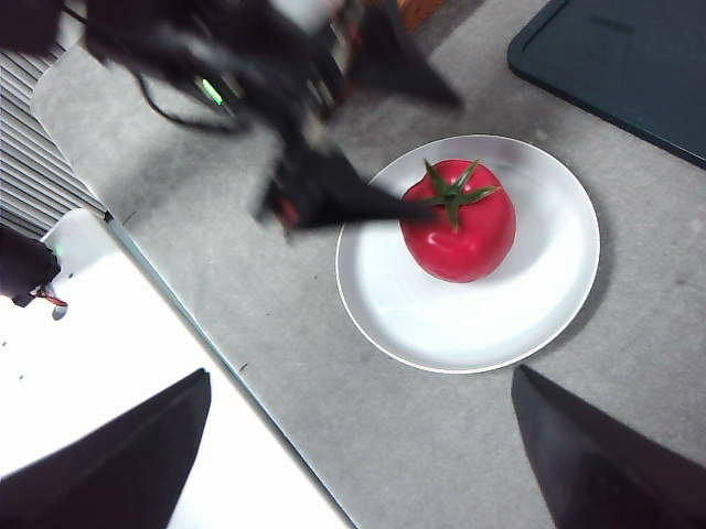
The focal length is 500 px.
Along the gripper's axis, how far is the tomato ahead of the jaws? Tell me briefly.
0.195 m ahead.

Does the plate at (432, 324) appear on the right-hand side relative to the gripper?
Yes.

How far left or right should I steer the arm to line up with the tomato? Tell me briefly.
0.062 m right or so.

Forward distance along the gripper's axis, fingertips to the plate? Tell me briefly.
About 0.211 m along the axis.

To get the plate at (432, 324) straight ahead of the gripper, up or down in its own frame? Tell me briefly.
It's down.

